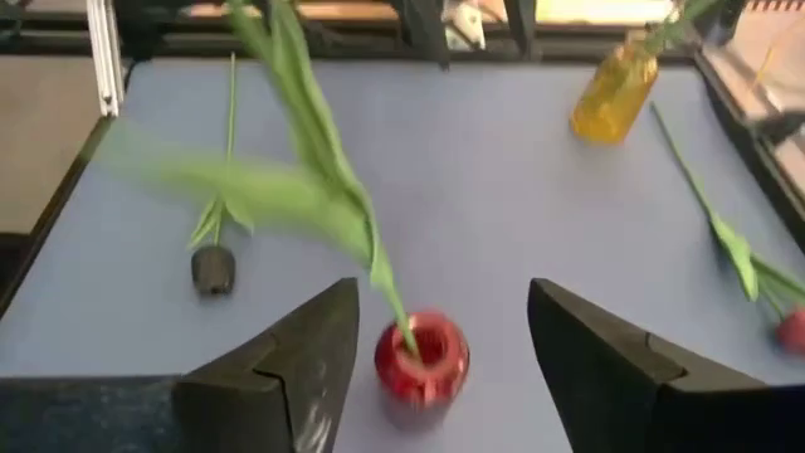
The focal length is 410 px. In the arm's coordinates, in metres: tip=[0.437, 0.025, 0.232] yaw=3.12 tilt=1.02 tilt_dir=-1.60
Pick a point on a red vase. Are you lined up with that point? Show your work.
Red vase: pixel (420, 384)
Spot straight below the gripper: (426, 409)
Gap right in the picture ≈ -0.003 m
Gap up in the picture ≈ 0.009 m
Picture right, in the arm's axes = (cos(yaw), sin(yaw)) = (cos(3.12), sin(3.12)) = (-1.000, 0.022)
Picture up, in the arm's axes = (-sin(yaw), cos(yaw)) = (-0.022, -1.000)
Move = gap right · picture right + gap up · picture up = -0.003 · (-1.000, 0.022) + 0.009 · (-0.022, -1.000) = (0.003, -0.009) m
New position = tip + move = (0.437, 0.025) + (0.003, -0.009) = (0.440, 0.016) m
Length of the move = √(0.003² + (-0.009)²) = 0.009 m
Lined up (within 0.02 m)? 0.009 < 0.02, so yes
